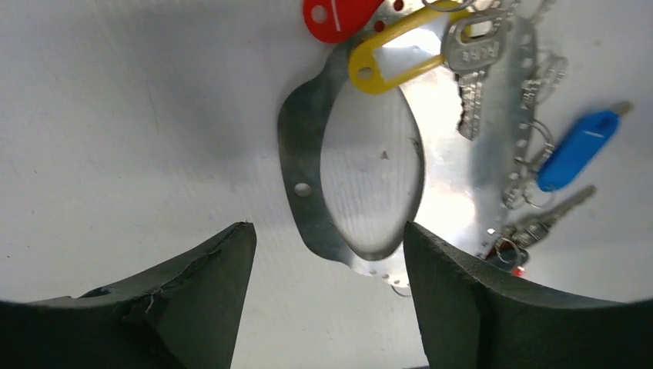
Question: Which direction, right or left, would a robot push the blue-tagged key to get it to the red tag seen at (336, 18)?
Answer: left

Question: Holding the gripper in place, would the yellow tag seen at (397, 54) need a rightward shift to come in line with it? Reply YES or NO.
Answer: NO

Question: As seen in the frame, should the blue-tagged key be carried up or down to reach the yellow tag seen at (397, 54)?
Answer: up

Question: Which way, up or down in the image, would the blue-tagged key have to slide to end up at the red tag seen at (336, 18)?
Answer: up

